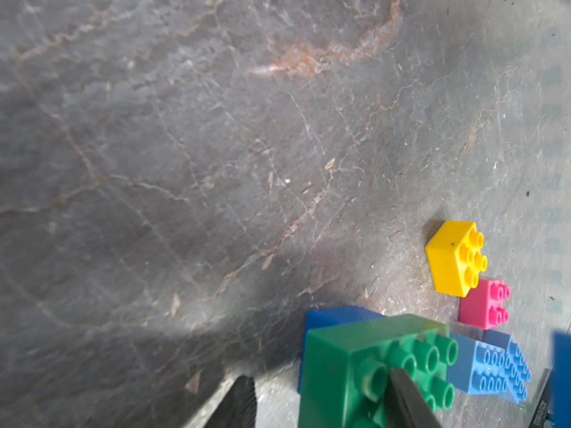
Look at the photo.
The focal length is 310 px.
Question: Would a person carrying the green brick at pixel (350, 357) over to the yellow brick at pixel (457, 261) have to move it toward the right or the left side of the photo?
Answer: right

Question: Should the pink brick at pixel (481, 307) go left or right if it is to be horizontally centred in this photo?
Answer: left

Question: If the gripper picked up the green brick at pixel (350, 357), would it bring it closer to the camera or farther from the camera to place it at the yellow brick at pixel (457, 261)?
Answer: farther

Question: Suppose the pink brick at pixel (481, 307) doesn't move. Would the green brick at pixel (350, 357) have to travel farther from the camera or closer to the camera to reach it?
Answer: farther

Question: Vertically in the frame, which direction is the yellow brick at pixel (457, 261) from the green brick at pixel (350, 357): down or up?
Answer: up

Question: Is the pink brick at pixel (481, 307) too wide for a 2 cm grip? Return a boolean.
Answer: true

